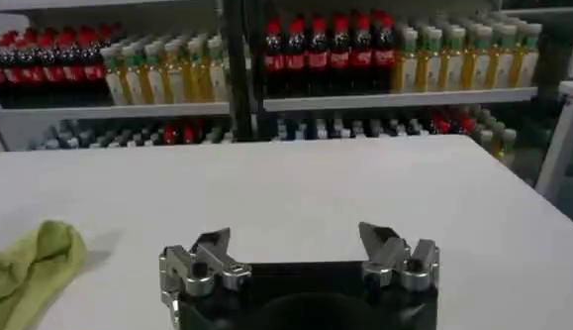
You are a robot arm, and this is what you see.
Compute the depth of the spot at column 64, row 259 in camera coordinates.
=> 368 mm
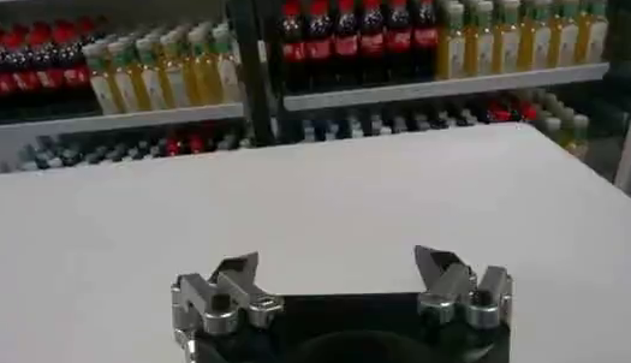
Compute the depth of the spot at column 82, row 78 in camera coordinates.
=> 1127 mm
